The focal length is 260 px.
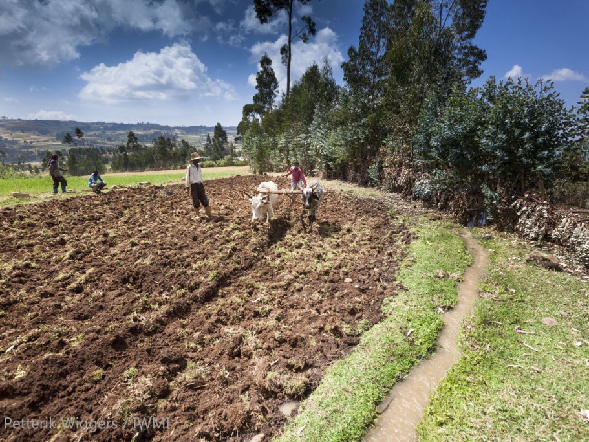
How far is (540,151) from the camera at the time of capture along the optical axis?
6.91 m

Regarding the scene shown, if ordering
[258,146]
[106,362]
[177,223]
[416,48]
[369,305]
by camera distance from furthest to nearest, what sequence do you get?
[258,146]
[416,48]
[177,223]
[369,305]
[106,362]

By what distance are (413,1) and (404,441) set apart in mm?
21859

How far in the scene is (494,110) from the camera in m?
7.37

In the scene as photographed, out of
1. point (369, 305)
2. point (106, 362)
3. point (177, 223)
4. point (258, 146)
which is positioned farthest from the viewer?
point (258, 146)

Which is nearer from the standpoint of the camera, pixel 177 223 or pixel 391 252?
pixel 391 252

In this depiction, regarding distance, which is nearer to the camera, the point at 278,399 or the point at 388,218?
the point at 278,399

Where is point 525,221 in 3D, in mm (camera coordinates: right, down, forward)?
(6183, 1, 6881)

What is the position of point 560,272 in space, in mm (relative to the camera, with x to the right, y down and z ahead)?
(5508, 1073, 5313)

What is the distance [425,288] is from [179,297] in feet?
15.4

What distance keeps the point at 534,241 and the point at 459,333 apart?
474 centimetres

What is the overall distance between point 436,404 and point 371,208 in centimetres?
803

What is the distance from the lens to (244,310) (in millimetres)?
4452

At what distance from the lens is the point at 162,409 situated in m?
2.86

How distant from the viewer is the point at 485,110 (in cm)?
786

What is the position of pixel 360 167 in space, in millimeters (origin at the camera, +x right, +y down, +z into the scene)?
(4311, -3462, 16964)

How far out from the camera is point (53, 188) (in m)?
12.4

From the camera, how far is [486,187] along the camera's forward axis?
7855 mm

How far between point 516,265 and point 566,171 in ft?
11.7

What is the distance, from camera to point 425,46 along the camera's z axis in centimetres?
1291

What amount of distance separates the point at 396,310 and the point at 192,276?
3.97m

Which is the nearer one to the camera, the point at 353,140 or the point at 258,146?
the point at 353,140

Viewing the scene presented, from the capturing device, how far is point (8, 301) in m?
4.33
